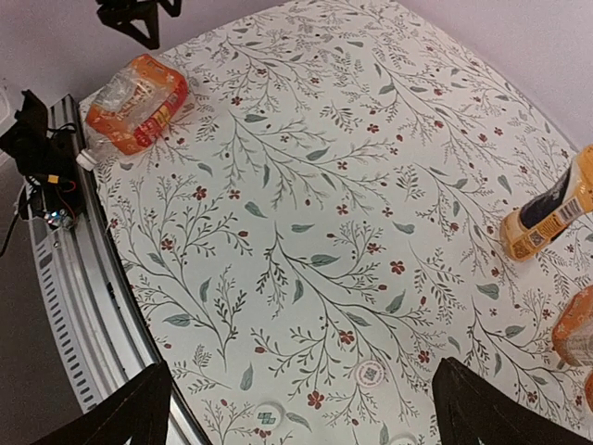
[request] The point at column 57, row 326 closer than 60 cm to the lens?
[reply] Yes
